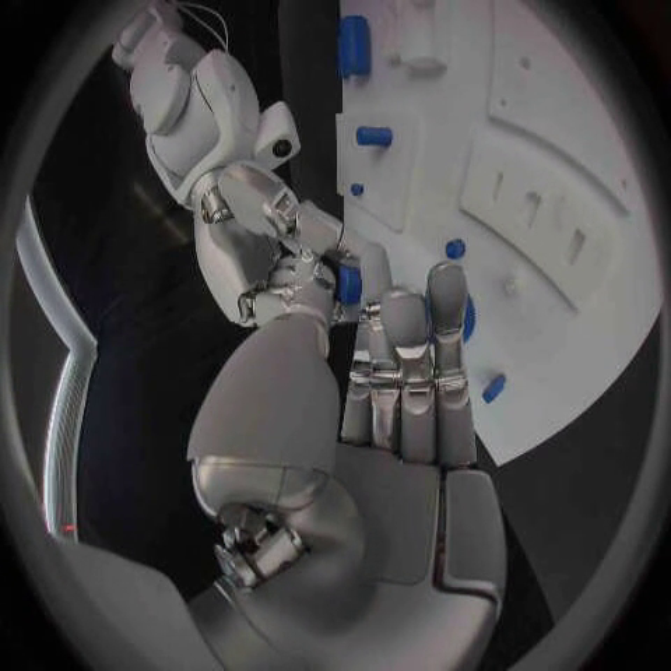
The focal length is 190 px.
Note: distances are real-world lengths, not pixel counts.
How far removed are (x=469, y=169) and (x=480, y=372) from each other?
15.1 centimetres

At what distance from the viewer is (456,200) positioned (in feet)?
0.412

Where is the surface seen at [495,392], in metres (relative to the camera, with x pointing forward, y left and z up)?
(0.134, -0.139, -0.039)

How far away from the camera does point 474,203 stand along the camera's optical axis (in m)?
0.107

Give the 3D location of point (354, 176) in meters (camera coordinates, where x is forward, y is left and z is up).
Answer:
(0.221, -0.019, 0.171)

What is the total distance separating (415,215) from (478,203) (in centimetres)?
7.5

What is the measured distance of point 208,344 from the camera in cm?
84.2

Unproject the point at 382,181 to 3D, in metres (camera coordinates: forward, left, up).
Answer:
(0.182, -0.047, 0.138)

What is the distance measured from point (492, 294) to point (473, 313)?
24mm

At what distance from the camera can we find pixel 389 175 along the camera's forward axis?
170mm

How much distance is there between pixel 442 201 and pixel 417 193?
30 millimetres

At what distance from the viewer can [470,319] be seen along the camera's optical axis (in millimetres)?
150

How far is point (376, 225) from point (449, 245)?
115mm

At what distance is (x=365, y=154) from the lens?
185mm

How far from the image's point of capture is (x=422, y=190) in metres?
0.151

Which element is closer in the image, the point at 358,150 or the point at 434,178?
the point at 434,178

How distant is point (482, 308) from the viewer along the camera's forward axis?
143 mm

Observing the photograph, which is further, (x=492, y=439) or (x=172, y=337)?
(x=172, y=337)

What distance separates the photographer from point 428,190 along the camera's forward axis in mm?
146

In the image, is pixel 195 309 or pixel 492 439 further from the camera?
pixel 195 309

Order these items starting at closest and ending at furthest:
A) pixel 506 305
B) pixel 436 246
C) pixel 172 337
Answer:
pixel 506 305
pixel 436 246
pixel 172 337

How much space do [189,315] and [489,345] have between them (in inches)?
51.74

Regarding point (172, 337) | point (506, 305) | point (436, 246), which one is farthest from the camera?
point (172, 337)
